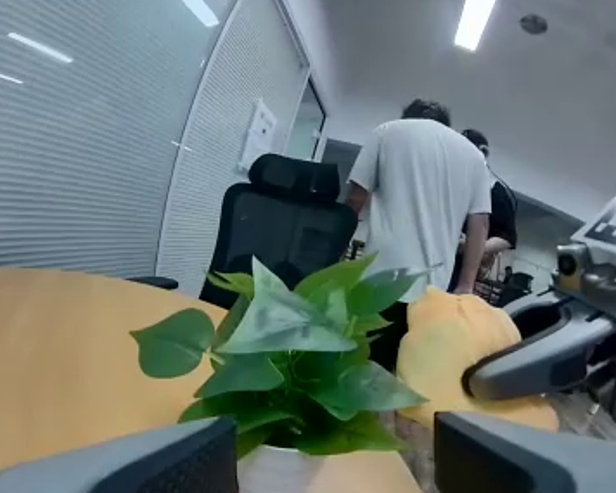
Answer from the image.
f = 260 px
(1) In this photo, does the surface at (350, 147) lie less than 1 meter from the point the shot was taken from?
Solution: no
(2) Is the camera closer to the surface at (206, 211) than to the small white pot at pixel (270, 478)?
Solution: no
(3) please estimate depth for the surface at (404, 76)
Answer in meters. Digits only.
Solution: 2.984
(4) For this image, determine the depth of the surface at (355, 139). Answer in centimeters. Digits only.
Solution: 335.3
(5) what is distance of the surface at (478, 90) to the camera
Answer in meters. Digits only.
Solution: 2.673
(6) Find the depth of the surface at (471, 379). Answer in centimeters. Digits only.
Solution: 12.8
